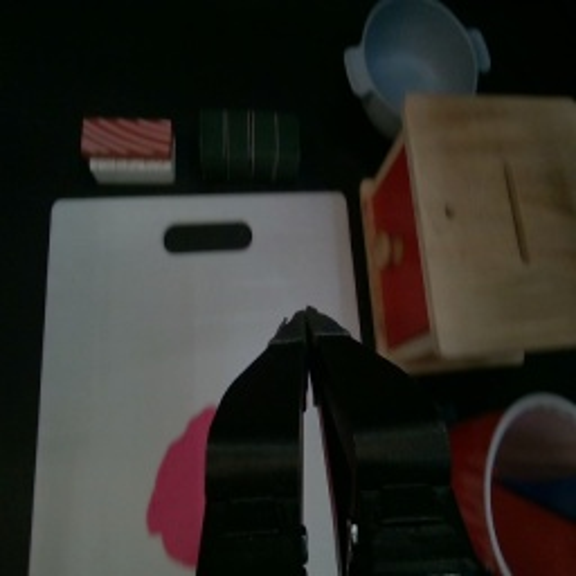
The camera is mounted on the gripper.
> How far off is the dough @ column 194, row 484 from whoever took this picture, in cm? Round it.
30 centimetres
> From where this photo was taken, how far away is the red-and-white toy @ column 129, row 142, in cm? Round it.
33 centimetres
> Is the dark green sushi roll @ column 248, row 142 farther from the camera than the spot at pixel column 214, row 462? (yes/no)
Yes
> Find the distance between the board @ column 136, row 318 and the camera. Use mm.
322 millimetres
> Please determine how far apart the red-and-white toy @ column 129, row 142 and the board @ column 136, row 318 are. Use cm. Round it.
13 centimetres
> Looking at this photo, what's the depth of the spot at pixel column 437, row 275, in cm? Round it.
26 centimetres
